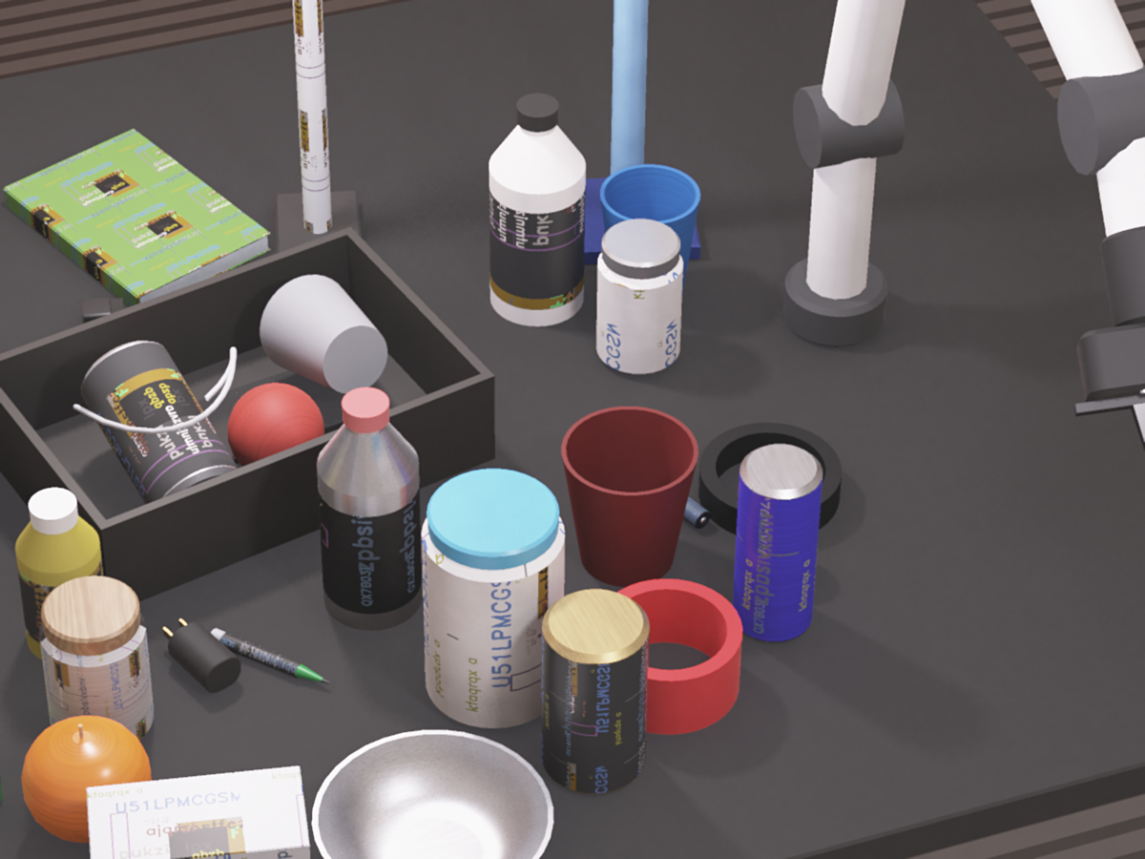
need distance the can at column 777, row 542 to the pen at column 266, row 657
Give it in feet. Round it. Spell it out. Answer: One foot.
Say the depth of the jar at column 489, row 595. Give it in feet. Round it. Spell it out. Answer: Seven feet.
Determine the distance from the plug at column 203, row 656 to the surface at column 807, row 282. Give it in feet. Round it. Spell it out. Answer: Two feet.
